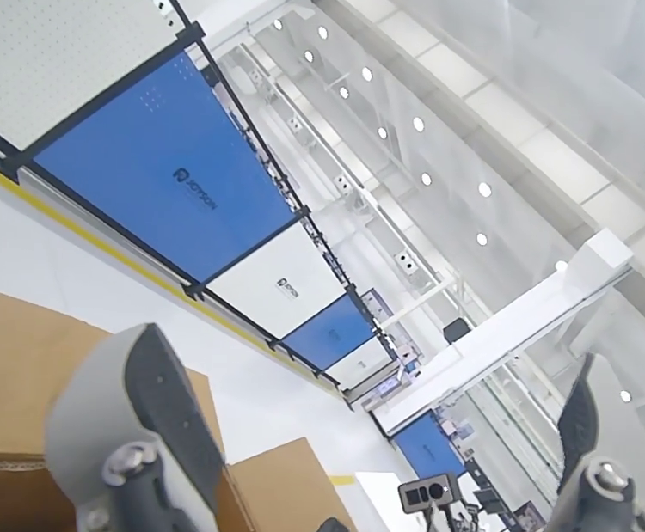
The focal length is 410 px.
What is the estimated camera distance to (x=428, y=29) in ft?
21.209

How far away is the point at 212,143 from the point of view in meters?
2.555

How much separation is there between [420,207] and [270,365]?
4.926 metres

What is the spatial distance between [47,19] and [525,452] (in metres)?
7.428

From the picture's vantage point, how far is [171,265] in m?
3.007

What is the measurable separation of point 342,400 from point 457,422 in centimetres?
242.3

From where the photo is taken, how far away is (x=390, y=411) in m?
5.888

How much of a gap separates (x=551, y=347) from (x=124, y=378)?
7782 mm

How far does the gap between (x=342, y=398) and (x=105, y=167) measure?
168.16 inches

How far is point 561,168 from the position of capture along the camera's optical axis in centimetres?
503.8

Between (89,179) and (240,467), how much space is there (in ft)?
7.615

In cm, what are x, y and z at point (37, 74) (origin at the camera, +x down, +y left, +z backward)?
(-82.6, 123.8, -201.2)

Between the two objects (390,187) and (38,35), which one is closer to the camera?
(38,35)

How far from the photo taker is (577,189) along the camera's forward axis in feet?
15.982

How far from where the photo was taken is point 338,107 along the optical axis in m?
8.648

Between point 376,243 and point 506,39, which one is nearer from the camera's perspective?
point 506,39

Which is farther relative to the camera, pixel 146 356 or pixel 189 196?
pixel 189 196

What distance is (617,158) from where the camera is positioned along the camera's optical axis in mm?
4648

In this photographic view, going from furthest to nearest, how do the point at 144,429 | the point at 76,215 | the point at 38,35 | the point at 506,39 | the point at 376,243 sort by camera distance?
1. the point at 376,243
2. the point at 506,39
3. the point at 76,215
4. the point at 38,35
5. the point at 144,429

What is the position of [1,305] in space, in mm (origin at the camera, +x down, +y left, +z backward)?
(29, 233, -316)

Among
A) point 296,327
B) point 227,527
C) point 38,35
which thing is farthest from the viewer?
point 296,327

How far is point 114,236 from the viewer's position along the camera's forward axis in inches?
107.47

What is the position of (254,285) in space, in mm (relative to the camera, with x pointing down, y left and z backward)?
(167, 563, -3529)
